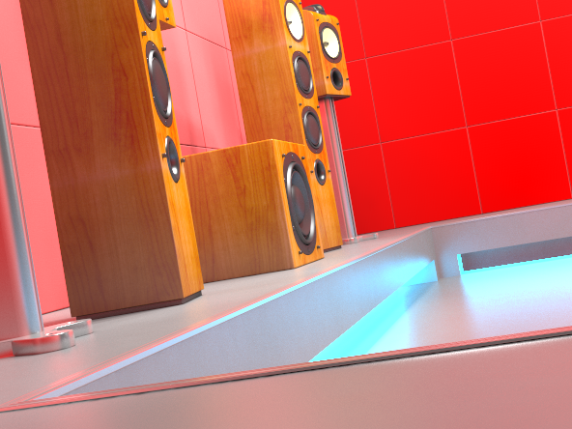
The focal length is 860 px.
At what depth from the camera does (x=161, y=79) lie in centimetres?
181

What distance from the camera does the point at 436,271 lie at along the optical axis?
3953mm

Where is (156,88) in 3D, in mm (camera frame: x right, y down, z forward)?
(-266, -259, 1774)

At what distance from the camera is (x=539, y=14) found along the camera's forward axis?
15.2 feet

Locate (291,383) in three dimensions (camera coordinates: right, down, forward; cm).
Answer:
(0, 13, 64)

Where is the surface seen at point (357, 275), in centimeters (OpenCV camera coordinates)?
(19, 16, 224)

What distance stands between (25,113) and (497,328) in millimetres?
1392

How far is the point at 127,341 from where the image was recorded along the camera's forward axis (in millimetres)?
1178

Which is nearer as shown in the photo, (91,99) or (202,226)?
(91,99)

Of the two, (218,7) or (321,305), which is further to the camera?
(218,7)

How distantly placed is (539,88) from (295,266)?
282 cm

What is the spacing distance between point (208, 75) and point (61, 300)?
1675 mm

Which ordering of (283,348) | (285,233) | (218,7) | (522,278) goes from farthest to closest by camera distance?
(218,7)
(522,278)
(285,233)
(283,348)

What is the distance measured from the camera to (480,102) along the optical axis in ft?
15.6

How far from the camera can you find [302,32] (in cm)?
326

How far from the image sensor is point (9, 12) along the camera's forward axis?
7.69 feet

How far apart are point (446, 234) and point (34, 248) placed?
2.26 m

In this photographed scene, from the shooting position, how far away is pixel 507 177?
4.72 meters

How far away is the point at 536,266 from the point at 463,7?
1.70m

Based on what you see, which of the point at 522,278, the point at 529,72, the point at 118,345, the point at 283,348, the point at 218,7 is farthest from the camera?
the point at 529,72

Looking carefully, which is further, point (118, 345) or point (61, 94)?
point (61, 94)

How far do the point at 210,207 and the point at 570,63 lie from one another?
2.95 metres

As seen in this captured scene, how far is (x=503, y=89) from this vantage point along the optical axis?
15.5 ft
